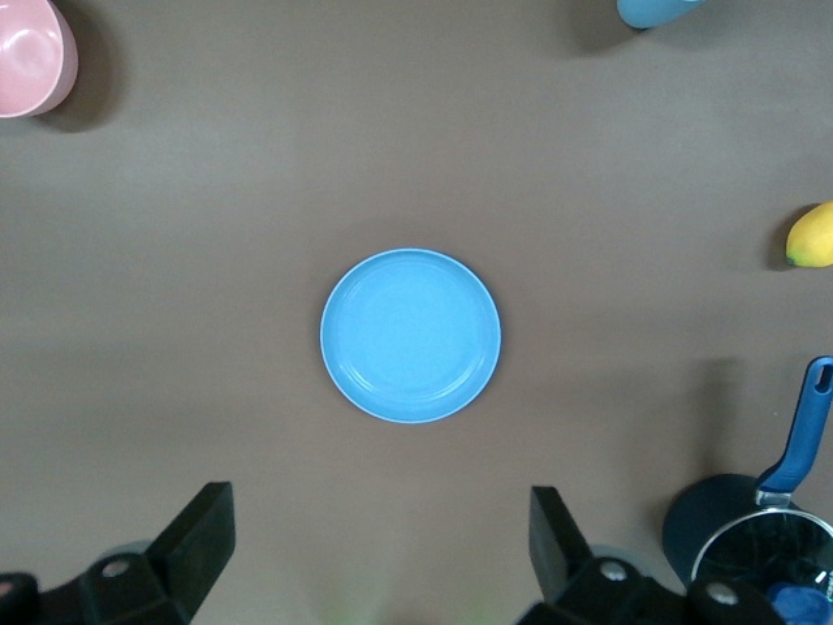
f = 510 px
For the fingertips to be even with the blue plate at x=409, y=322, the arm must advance 410 mm.
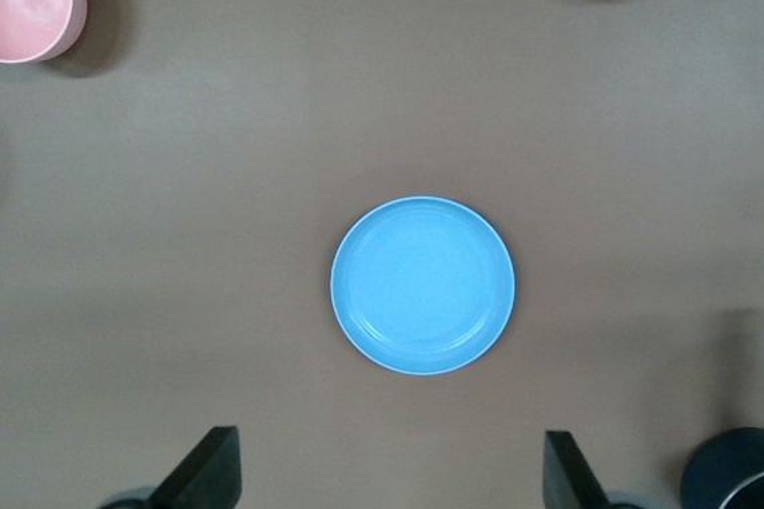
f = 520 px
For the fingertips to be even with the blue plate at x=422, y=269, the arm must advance 412 mm.
